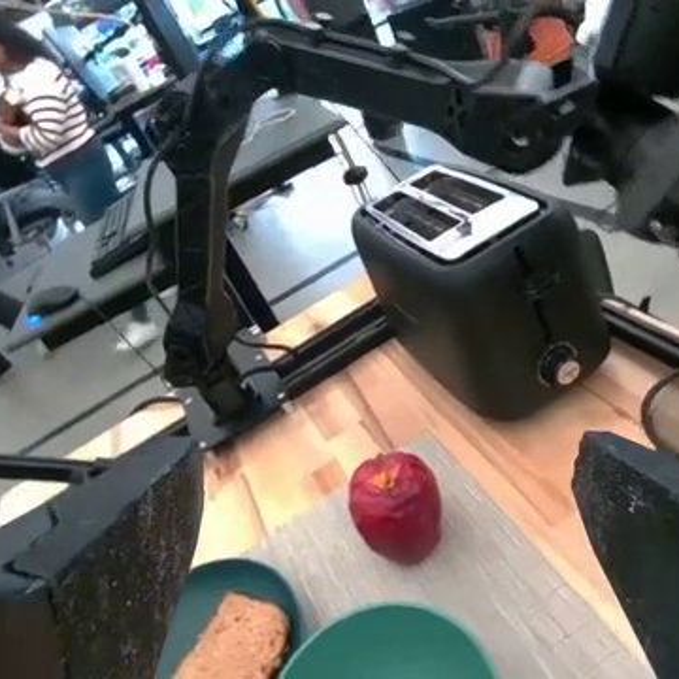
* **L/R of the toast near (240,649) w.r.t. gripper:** left
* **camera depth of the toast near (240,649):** 47.9 cm
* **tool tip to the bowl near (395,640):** 33.9 cm
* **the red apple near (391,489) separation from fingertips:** 36.5 cm
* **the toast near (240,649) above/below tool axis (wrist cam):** down by 33.7 cm
